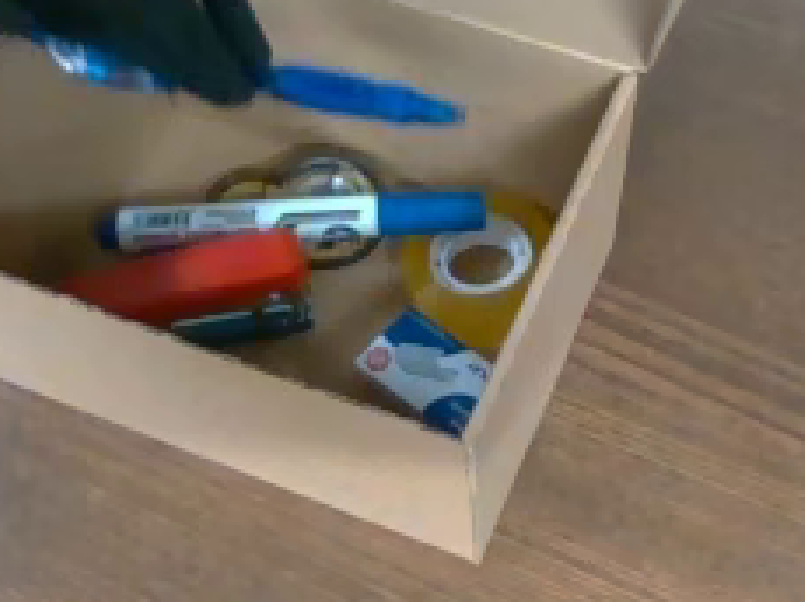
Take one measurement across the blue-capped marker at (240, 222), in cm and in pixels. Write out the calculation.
Real size: about 13.8 cm
Edges: (99, 228), (484, 213)
Apparent size = sqrt((484 - 99)^2 + (228 - 213)^2) = 385 px
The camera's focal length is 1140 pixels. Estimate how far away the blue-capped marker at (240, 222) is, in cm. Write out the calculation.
Depth = focal length * real size / apparent size = 1140 * 13.8 / 385 = 40.9 cm
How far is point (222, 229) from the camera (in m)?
0.402
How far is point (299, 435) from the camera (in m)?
0.331
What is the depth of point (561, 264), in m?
0.325
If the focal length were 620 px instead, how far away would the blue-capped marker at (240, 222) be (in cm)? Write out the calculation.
Depth = focal length * real size / apparent size = 620 * 13.8 / 385 = 22.2 cm
